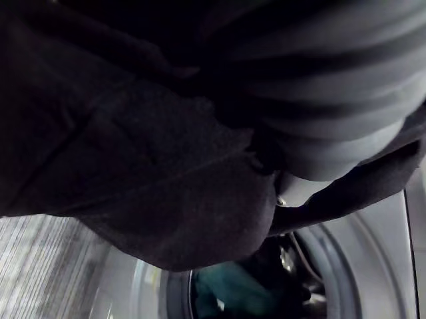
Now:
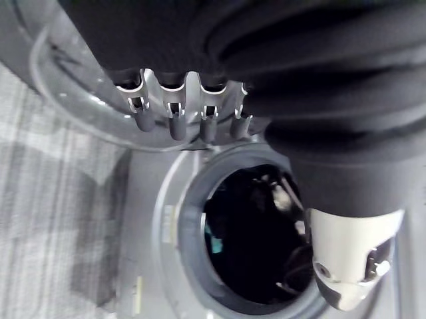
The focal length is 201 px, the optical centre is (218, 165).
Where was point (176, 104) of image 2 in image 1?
moved
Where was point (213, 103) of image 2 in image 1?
moved
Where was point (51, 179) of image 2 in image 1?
hidden
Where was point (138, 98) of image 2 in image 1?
moved
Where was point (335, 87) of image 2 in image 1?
on the gripper
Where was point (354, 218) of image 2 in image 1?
on the gripper
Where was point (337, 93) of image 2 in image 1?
on the gripper
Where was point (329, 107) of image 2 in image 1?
on the gripper
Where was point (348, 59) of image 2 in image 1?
on the gripper
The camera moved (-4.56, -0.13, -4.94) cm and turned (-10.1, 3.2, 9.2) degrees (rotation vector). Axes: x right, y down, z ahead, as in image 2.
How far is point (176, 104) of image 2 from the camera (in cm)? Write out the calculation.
Match in image 1: it moved, so can't triangulate
Estimated depth ≈ 14.1 cm
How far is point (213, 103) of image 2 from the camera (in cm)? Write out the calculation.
Match in image 1: it moved, so can't triangulate
Estimated depth ≈ 13.3 cm
